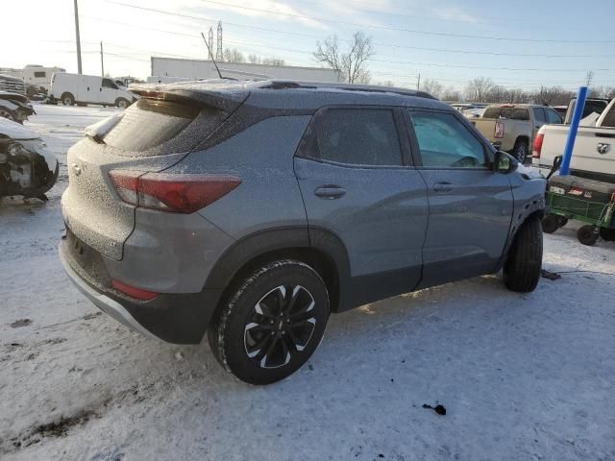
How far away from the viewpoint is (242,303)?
256 centimetres

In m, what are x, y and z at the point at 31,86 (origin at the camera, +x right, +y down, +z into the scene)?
(-23.27, -12.10, 39.25)

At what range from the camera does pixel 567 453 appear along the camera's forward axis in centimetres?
239

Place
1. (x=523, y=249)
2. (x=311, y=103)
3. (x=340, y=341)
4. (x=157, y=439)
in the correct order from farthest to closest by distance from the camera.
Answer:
1. (x=523, y=249)
2. (x=340, y=341)
3. (x=311, y=103)
4. (x=157, y=439)

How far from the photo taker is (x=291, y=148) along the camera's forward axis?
2.69 meters

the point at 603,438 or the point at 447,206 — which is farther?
the point at 447,206

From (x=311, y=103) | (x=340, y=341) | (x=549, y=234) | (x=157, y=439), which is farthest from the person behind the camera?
(x=549, y=234)

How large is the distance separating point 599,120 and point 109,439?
749 centimetres

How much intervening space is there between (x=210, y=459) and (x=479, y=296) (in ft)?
9.81

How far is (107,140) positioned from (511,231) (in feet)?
10.9

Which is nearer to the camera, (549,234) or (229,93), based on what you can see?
(229,93)

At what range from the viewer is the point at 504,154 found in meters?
3.84

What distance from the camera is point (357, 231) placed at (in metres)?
2.94

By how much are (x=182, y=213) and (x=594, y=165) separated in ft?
20.7

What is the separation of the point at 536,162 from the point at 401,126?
17.0 feet

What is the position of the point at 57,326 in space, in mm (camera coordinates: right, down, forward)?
(-1780, 680, 3312)

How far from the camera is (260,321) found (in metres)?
2.68

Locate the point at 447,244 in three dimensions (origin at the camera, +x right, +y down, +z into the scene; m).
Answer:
(1.07, 0.11, 3.56)

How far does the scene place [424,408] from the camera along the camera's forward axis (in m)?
2.67

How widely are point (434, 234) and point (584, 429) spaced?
4.90 ft

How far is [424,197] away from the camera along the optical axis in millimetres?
3270

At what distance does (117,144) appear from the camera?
2.72 meters

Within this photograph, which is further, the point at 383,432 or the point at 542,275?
the point at 542,275
